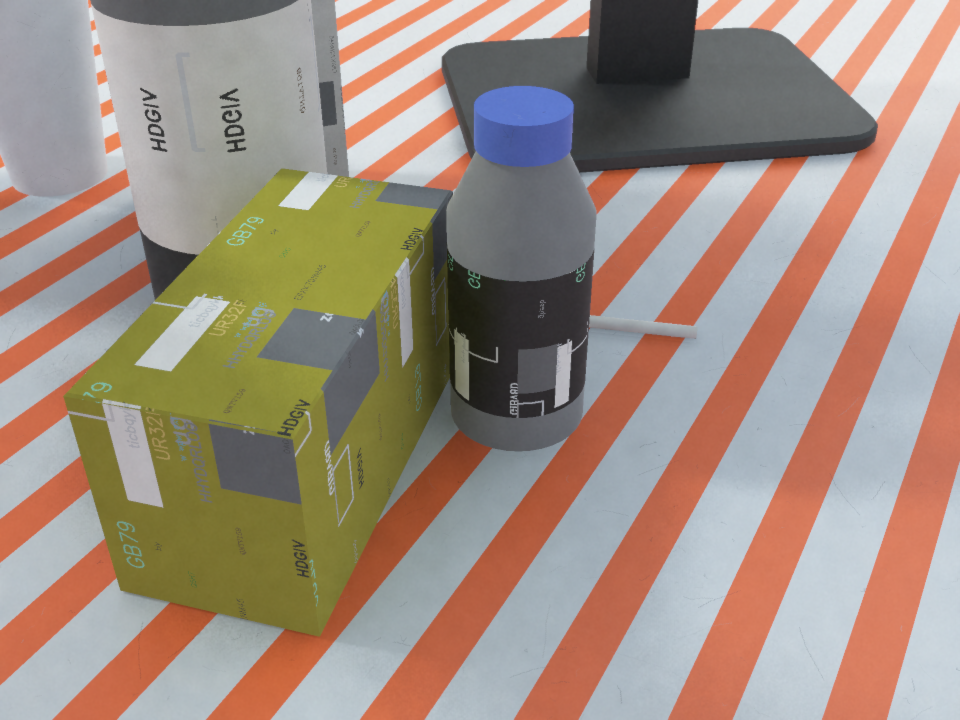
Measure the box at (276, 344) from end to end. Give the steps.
Actual span ≈ 15.3 cm
Endpoints: (150, 597), (360, 179)
Apparent span = √((360 − 150)² + (597 − 179)²) = 468 px
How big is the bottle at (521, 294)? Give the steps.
Actual span ≈ 12.2 cm
Endpoints: (521, 86), (521, 450)
Apparent span = 450 − 86 = 364 px
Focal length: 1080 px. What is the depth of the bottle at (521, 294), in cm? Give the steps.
Distance = focal length × actual span / apparent span = 1080 × 12.2 / 364 = 36.2 cm
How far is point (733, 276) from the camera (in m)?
0.466
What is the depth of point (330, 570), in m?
0.308
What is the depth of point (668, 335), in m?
0.428
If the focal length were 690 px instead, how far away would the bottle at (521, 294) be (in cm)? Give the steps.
Distance = focal length × actual span / apparent span = 690 × 12.2 / 364 = 23.1 cm
